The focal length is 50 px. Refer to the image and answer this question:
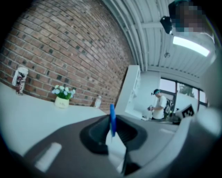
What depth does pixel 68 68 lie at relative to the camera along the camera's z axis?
392 mm

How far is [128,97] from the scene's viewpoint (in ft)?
3.522

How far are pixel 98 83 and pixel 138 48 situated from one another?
1.522m

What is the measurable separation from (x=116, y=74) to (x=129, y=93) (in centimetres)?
48.4

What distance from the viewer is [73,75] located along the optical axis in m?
0.442

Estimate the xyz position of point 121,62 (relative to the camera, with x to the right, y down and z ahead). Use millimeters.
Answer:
(204, -570, 1043)

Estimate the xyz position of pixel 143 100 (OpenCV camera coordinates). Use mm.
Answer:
(1310, 440, 1876)

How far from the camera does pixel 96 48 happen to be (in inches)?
21.52

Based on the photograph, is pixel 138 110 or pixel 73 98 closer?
pixel 73 98

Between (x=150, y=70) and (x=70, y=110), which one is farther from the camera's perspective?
(x=150, y=70)

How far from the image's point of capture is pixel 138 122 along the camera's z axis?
0.197ft

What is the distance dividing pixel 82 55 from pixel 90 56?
0.094m

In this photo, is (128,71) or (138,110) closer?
(128,71)

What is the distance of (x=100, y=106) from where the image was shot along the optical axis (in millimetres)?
866

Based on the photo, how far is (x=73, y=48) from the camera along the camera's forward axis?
1.202 feet

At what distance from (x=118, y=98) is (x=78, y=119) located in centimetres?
108.7

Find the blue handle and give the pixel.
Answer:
(112, 119)

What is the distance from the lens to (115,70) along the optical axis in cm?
94.7
